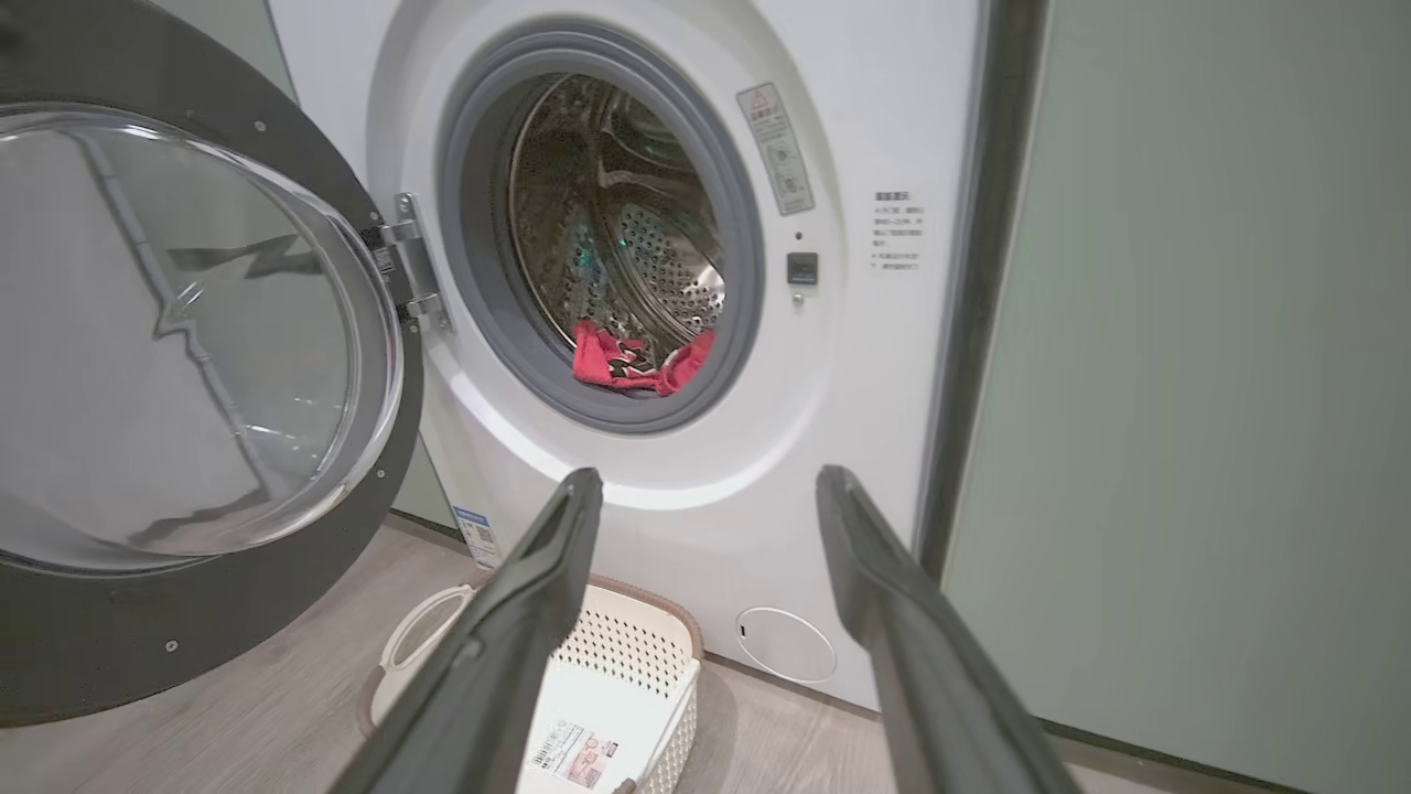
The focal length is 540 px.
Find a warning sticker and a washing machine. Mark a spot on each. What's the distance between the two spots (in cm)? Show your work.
Warning sticker: at (762, 103), depth ≈ 35.7 cm
Washing machine: at (728, 163), depth ≈ 38.4 cm
Gap across the image ≈ 3.5 cm
Depth gap = 38.4 - 35.7 = 2.7 cm
Straight-line distance = √(gap across the image² + depth gap²) = √(3.5² + 2.7²) = 4.4 cm
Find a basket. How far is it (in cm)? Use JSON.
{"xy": [614, 712], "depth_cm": 63.9}
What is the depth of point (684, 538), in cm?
58.2
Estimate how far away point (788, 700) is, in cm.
64.9
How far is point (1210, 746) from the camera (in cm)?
44.6
